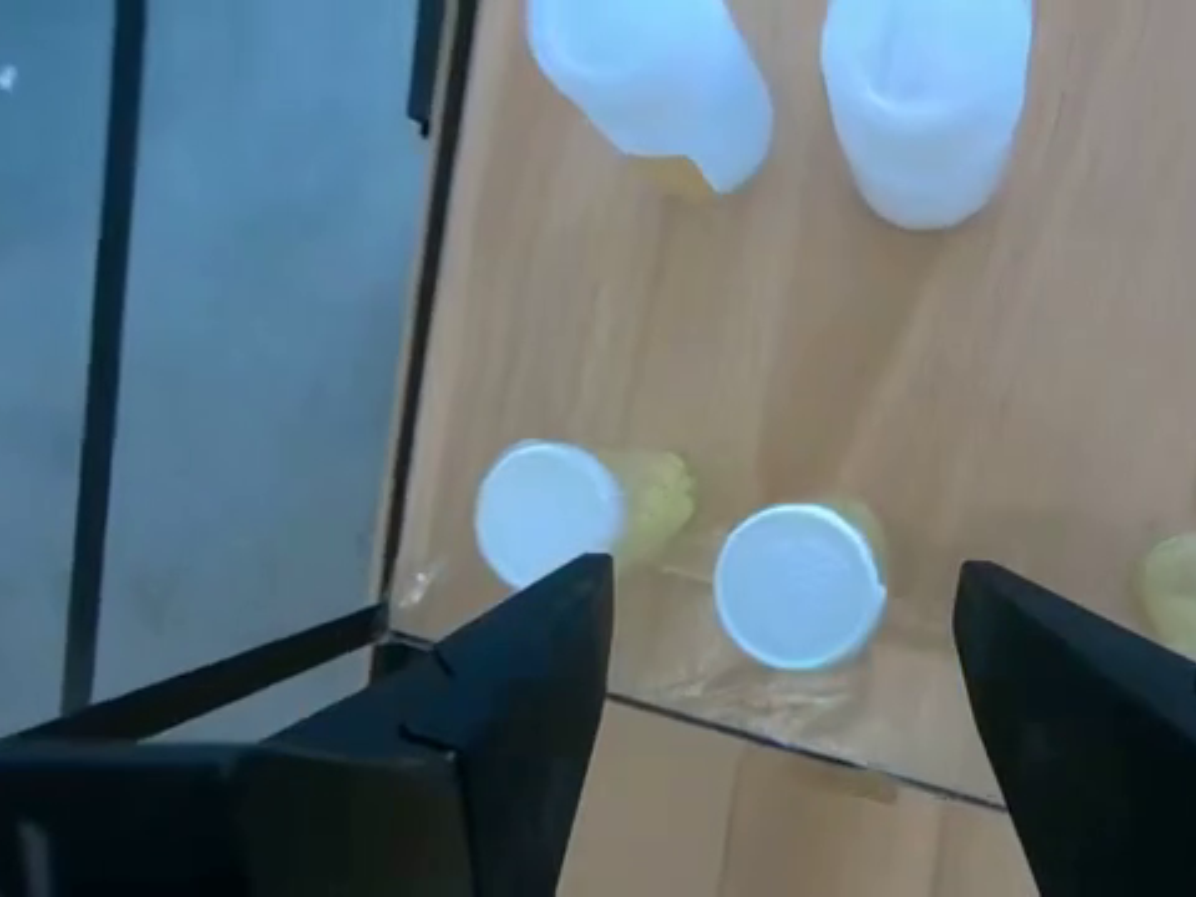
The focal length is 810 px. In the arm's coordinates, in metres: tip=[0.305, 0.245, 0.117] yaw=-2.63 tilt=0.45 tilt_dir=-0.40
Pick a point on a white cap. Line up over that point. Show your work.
White cap: pixel (798, 589)
Where the gripper would land: (815, 575)
Gap right in the image ≈ -0.002 m
Gap up in the image ≈ -0.002 m
Image right, in the arm's axes = (cos(yaw), sin(yaw)) = (cos(-2.63), sin(-2.63)) = (-0.872, -0.490)
Image up, in the arm's axes = (-sin(yaw), cos(yaw)) = (0.490, -0.872)
Move = gap right × image right + gap up × image up = -0.002 × (-0.872, -0.490) + (-0.002) × (0.490, -0.872) = (0.001, 0.003) m
New position = tip + move = (0.305, 0.245) + (0.001, 0.003) = (0.306, 0.248) m
Distance to move = √(0.001² + 0.003²) = 0.003 m
Lined up to begin with (within 0.02 m)? 0.003 < 0.02, so yes
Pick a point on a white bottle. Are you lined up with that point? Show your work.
White bottle: pixel (925, 58)
Where the gripper would land: (815, 575)
Gap right in the image ≈ 0.018 m
Gap up in the image ≈ 0.079 m
Image right, in the arm's axes = (cos(yaw), sin(yaw)) = (cos(-2.63), sin(-2.63)) = (-0.872, -0.490)
Image up, in the arm's axes = (-sin(yaw), cos(yaw)) = (0.490, -0.872)
Move = gap right × image right + gap up × image up = 0.018 × (-0.872, -0.490) + 0.079 × (0.490, -0.872) = (0.023, -0.078) m
New position = tip + move = (0.305, 0.245) + (0.023, -0.078) = (0.328, 0.167) m
Distance to move = √(0.023² + (-0.078)²) = 0.081 m
Lined up (within 0.02 m)? 0.081 ≥ 0.02, so no
